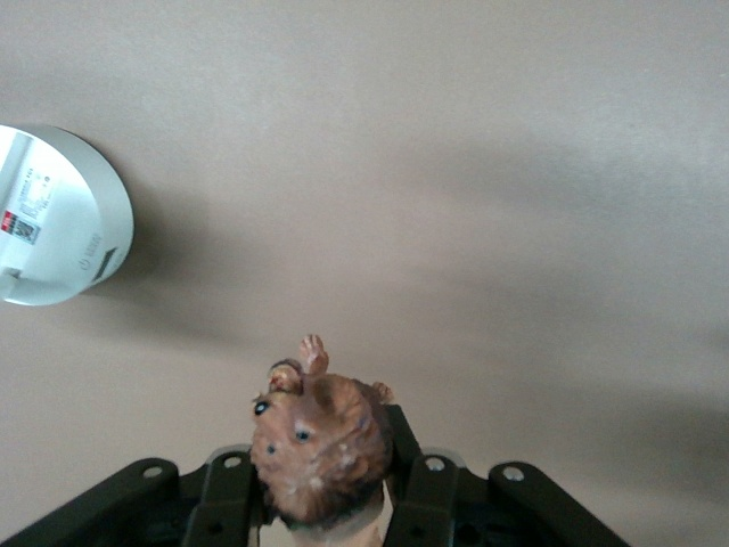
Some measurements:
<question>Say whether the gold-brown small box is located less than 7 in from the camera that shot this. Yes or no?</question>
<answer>I can't answer that: there isn't a gold-brown small box in the photo.</answer>
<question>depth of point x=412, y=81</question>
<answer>Around 11.0 in.</answer>
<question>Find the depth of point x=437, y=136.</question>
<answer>Depth: 11.4 in.</answer>
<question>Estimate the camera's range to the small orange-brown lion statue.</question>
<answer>The small orange-brown lion statue sits about 4.0 in away.</answer>
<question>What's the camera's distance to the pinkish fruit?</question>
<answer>I can't answer that: there isn't a pinkish fruit in the photo.</answer>
